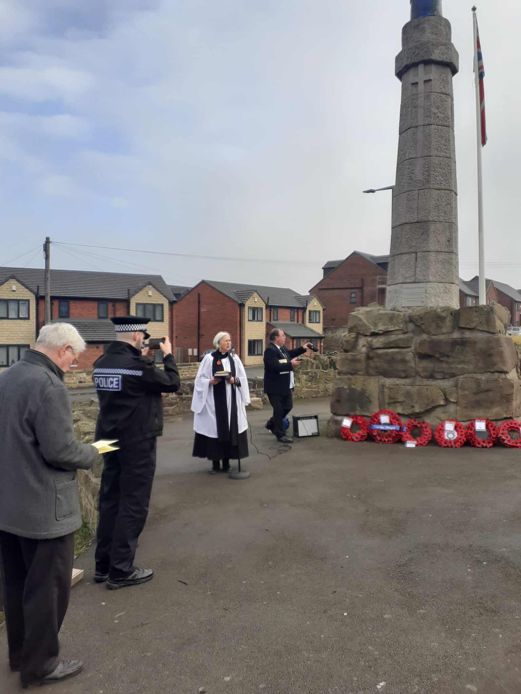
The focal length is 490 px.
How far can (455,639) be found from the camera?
9.13ft

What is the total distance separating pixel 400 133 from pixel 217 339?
4907mm

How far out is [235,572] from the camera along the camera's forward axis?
3.73m

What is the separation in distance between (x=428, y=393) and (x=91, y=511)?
5193mm

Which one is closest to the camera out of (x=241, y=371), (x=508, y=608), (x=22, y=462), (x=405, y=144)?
(x=22, y=462)

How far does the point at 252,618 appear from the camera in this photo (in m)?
3.09

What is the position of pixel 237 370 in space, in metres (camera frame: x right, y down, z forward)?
(-0.32, 0.33, 6.92)

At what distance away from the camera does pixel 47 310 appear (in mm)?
23953

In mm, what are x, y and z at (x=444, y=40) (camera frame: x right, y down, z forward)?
(3033, -5048, 8141)

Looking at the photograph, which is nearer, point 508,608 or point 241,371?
point 508,608

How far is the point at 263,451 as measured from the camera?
25.4 feet

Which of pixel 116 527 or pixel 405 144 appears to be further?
pixel 405 144

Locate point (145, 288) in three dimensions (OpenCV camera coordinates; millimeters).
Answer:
(-9312, -4745, 40125)

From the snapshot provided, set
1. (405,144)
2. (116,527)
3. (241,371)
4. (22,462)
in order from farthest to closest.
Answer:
(405,144), (241,371), (116,527), (22,462)

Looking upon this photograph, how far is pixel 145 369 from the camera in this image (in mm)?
3793

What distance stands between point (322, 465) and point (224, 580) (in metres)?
3.33

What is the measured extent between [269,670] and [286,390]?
236 inches

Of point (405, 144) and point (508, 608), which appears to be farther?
point (405, 144)

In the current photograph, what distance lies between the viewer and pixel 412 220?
26.7 ft

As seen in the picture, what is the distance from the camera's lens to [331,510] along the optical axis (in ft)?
16.3

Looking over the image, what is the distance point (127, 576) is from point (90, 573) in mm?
484

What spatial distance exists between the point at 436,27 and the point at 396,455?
22.8ft

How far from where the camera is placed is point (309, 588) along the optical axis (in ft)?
11.2
